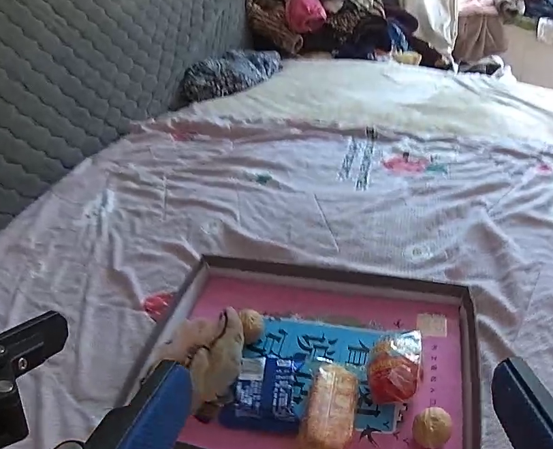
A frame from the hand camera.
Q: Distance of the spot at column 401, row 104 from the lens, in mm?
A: 1052 mm
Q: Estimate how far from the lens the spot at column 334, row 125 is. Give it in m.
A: 0.852 m
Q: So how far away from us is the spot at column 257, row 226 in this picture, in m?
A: 0.566 m
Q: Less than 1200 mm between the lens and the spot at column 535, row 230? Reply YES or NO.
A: YES
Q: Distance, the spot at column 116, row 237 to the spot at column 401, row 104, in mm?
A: 808 mm
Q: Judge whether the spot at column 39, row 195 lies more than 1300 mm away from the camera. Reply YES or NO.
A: NO
